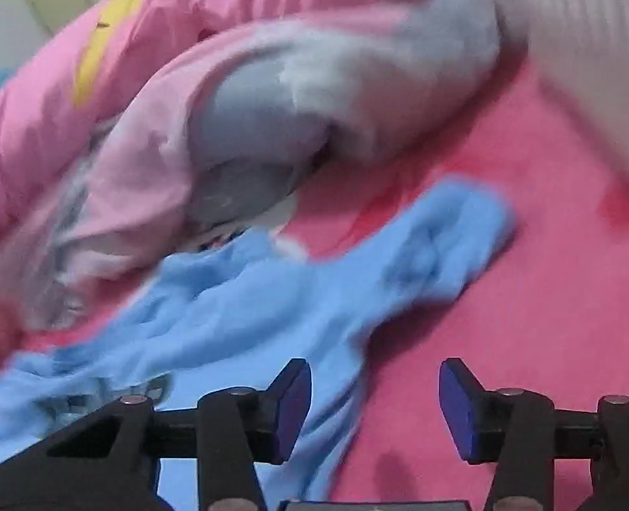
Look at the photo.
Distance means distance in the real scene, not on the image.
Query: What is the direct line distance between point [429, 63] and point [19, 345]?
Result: 56.4 cm
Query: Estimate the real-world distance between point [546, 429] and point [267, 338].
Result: 19.8 cm
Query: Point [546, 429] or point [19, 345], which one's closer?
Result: Point [546, 429]
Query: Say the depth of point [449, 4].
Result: 37.3 cm
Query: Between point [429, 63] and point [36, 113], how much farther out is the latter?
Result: 9.0 cm
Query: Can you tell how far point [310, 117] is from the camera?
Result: 30.3 cm
